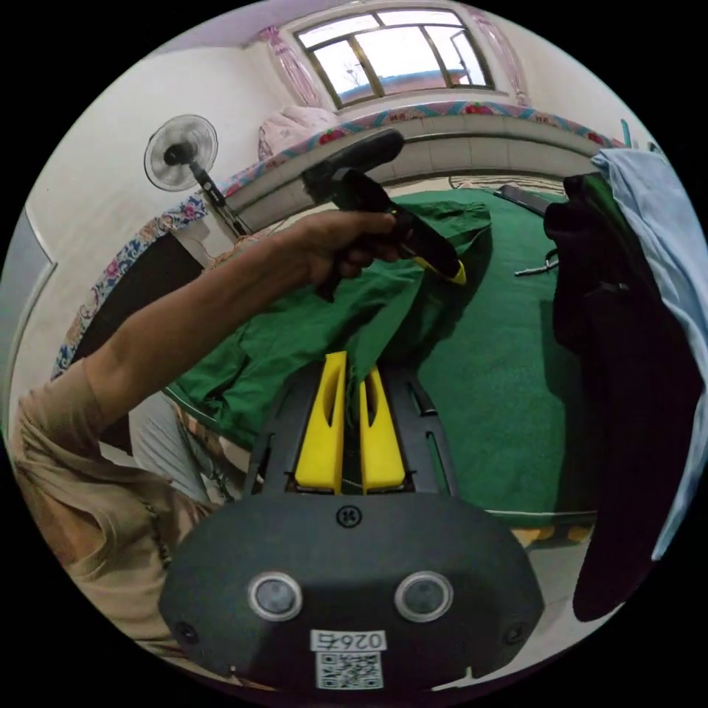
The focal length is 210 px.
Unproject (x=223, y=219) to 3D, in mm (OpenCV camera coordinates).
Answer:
(-1520, -1650, 1832)

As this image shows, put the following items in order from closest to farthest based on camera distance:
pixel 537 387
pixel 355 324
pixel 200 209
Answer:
1. pixel 537 387
2. pixel 355 324
3. pixel 200 209

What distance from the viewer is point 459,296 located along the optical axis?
13.62 inches

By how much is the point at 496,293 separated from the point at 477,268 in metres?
0.08

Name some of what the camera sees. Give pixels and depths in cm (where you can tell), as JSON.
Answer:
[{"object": "fan", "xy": [181, 152]}, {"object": "green shirt", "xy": [294, 332], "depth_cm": 45.1}, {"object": "window", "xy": [397, 54]}]

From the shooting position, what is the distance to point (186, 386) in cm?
48.7

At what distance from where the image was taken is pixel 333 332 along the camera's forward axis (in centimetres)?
37.9

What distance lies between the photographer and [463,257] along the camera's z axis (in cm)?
38.4

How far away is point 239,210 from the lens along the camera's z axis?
1675 mm

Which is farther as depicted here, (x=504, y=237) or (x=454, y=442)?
(x=504, y=237)

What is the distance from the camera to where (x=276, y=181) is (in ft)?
4.54

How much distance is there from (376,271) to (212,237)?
7.745ft

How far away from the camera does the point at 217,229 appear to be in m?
1.80

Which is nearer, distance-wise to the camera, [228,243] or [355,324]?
[355,324]

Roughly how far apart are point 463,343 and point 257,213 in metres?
2.36

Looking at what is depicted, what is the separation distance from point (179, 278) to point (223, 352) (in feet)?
5.31

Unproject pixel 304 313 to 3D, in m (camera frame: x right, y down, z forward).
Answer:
(-0.112, -0.108, 0.475)

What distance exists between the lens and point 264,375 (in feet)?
1.38
